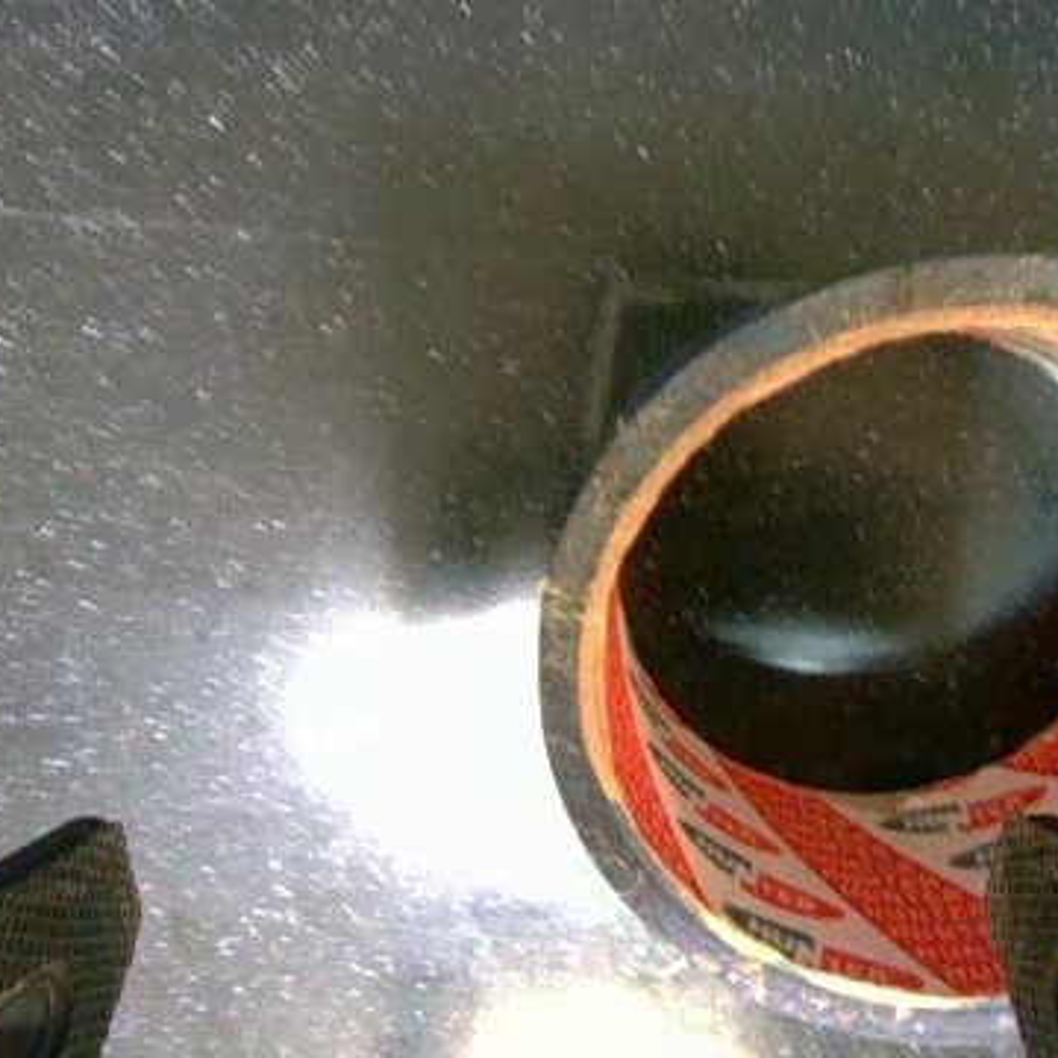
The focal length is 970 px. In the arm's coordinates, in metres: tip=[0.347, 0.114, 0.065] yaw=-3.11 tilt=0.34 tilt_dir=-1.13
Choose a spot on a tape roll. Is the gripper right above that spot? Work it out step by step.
Tape roll: pixel (994, 630)
Spot straight below the gripper: (578, 790)
Gap right in the picture: about 0.058 m
Gap up in the picture: about 0.007 m
Picture right, in the arm's axes = (cos(yaw), sin(yaw)) = (cos(-3.11), sin(-3.11)) = (-1.000, -0.032)
Picture up, in the arm's axes = (-sin(yaw), cos(yaw)) = (0.032, -1.000)
Move = gap right * picture right + gap up * picture up = 0.058 * (-1.000, -0.032) + 0.007 * (0.032, -1.000) = (-0.058, -0.009) m
New position = tip + move = (0.347, 0.114) + (-0.058, -0.009) = (0.289, 0.105) m
Distance to move = sqrt((-0.058)^2 + (-0.009)^2) = 0.059 m
Lined up (within 0.02 m)? 0.059 >= 0.02, so no
